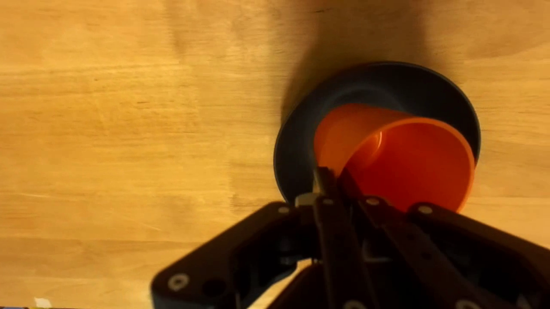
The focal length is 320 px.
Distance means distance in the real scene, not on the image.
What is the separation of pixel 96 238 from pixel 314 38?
0.375m

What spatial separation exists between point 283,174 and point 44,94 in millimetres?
261

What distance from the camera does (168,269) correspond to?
0.090 meters

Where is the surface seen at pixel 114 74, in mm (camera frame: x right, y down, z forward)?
(-159, -80, 311)

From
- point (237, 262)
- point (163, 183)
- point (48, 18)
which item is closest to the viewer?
point (237, 262)

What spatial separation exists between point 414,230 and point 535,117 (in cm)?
29.9

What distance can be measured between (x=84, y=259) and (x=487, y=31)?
54.5 cm

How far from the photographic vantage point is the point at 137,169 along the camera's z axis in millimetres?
364

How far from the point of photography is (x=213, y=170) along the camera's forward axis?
1.177 ft

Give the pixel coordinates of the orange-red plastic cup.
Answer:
(399, 159)

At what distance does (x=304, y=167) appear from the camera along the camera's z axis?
30.8 cm

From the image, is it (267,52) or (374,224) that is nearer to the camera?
(374,224)

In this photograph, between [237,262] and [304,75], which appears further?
[304,75]

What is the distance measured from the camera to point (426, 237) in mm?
98

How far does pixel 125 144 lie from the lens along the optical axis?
0.349m

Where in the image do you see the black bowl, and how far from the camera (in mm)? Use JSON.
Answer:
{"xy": [296, 147], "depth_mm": 297}

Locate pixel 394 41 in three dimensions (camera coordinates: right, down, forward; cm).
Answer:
(10.5, -10.2, 28.1)

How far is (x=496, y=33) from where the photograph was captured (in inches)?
10.76

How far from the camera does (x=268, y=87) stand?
12.14 inches
